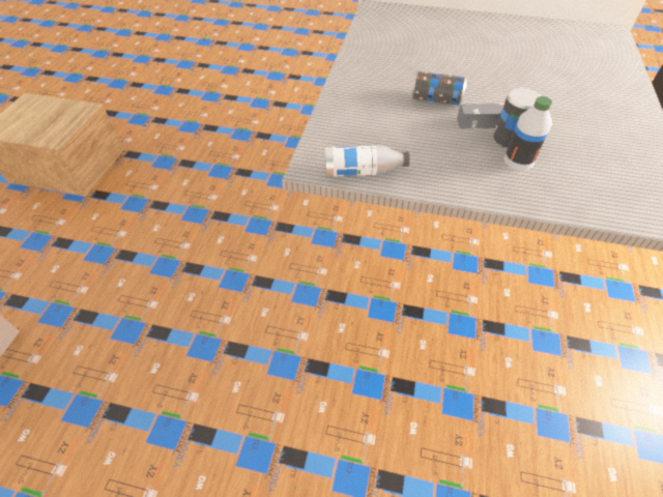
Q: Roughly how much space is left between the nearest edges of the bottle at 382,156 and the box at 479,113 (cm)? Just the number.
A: 19.1
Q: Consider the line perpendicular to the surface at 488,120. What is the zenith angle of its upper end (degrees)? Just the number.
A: 90
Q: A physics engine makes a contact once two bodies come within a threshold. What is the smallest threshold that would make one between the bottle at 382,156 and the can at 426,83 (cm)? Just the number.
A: 23.1
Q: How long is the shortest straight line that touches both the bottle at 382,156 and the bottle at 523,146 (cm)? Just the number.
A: 21.7
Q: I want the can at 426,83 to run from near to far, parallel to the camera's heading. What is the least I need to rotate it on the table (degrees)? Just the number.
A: 76
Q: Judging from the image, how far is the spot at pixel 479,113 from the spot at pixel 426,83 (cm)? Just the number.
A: 14.8
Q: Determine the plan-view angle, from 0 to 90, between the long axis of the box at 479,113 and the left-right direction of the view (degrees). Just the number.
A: 1
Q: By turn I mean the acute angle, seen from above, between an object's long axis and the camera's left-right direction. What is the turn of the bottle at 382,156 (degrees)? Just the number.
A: 3
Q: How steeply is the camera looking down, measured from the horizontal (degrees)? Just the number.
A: 51
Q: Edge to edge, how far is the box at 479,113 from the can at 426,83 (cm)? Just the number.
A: 3.1
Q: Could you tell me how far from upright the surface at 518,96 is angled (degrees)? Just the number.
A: 89
